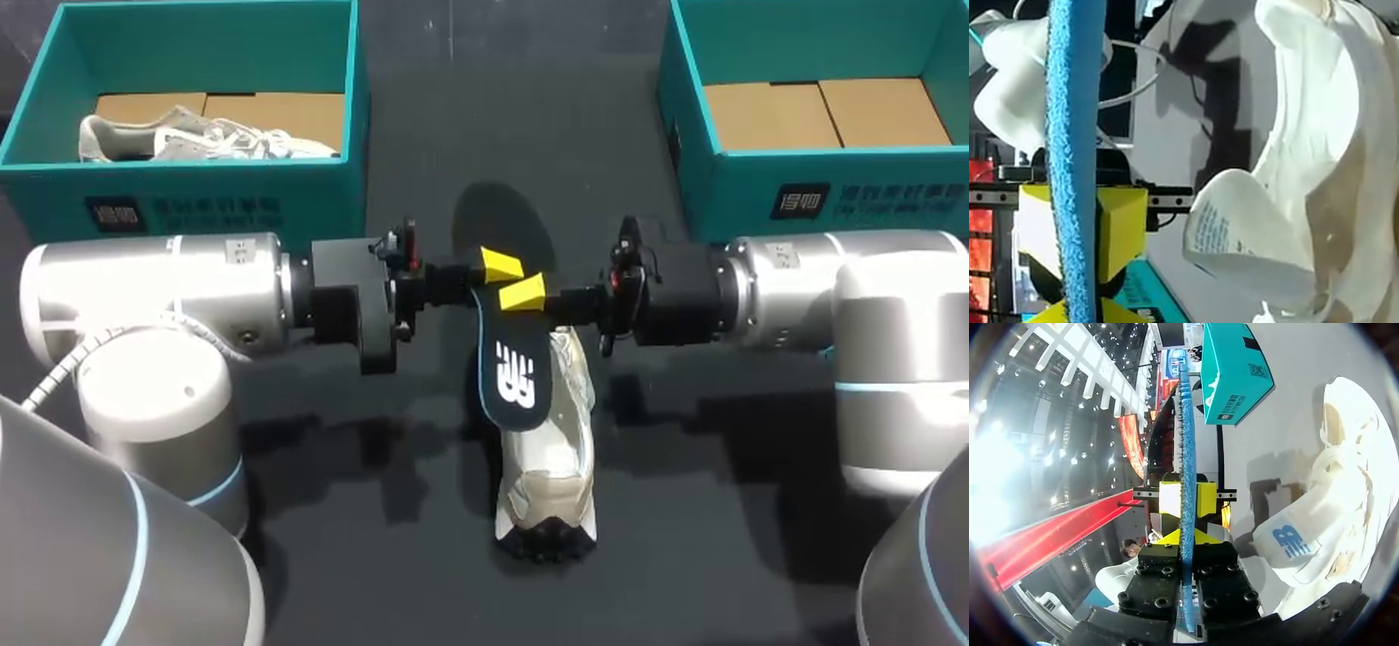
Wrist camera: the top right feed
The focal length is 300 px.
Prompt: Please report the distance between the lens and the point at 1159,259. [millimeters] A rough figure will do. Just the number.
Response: 640

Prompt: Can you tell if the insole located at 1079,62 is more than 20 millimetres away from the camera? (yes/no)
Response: Yes

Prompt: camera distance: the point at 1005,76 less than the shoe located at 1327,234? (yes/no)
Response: No

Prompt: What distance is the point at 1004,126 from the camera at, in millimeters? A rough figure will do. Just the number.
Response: 288

